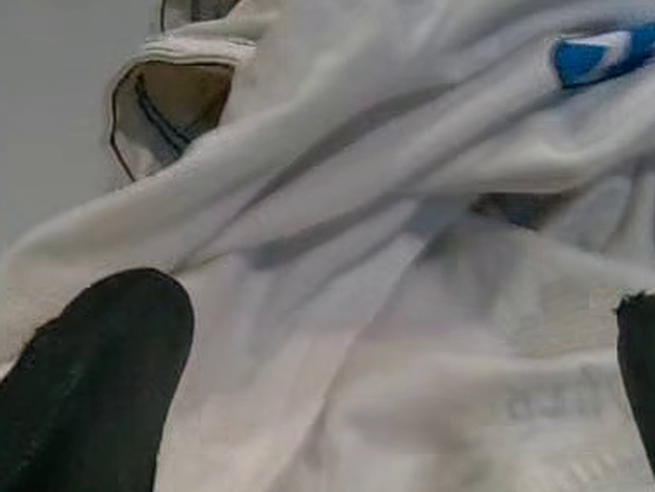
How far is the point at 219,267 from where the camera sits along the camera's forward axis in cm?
18.6

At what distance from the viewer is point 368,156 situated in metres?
0.18

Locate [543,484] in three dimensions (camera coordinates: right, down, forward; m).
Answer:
(0.043, 0.048, 0.138)

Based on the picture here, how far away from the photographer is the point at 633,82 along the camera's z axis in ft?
0.56

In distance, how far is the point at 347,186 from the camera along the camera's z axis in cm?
18.0

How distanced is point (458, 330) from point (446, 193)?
0.04m

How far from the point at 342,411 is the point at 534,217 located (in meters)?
0.07

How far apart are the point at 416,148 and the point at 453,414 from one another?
2.60 inches

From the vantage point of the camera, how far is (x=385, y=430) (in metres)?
0.15

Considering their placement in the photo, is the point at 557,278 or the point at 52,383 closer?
the point at 52,383

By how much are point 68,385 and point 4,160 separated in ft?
0.80

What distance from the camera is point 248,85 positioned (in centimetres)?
18.1

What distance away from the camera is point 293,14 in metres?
0.18

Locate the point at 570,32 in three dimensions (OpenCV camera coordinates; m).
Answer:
(0.061, -0.054, 0.175)

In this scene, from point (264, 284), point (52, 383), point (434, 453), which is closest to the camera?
point (52, 383)

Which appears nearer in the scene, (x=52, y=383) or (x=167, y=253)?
(x=52, y=383)

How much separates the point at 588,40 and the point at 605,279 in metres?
0.06

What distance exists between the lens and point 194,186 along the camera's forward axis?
6.82 inches

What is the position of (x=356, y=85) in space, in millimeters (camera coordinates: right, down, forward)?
(7, -39, 170)

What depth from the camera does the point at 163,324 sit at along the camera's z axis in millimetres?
91

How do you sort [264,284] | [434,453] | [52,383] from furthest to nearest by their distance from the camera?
[264,284], [434,453], [52,383]
